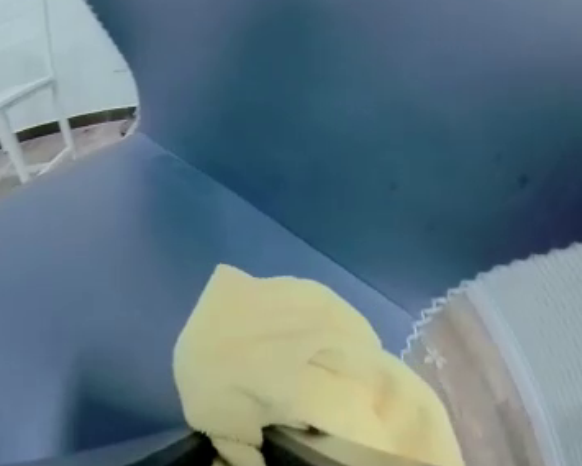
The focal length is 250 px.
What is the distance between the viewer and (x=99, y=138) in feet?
3.896

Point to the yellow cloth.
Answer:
[289, 355]

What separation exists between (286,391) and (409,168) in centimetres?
11.5

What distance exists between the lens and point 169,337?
0.379ft

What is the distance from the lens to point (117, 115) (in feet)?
4.534

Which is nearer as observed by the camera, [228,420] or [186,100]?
[228,420]

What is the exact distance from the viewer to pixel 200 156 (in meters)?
0.210

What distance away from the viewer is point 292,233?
181 mm

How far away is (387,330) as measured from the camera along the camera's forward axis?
5.72 inches

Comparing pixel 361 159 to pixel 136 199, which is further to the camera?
pixel 136 199

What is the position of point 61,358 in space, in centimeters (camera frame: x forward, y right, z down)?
(8.9, -12.7, 6.3)

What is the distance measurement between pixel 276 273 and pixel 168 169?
0.500ft

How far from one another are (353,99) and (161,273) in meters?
0.147

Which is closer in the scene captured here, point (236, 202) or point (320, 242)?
point (320, 242)

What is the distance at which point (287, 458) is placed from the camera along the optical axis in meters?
0.064

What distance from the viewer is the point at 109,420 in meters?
0.076

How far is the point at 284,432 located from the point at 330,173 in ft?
0.434

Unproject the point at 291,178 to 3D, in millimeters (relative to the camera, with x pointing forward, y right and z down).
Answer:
(163, 0, -35)
